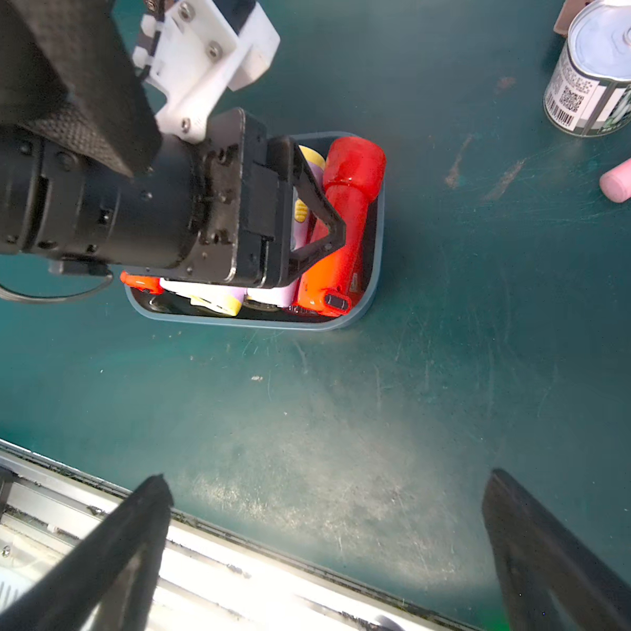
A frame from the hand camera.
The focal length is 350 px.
Query: What direction, left or right, puts the gripper in line with the rail at pixel x=247, y=563? Use a full sentence.
Result: The rail at pixel x=247, y=563 is positioned to the gripper's left.
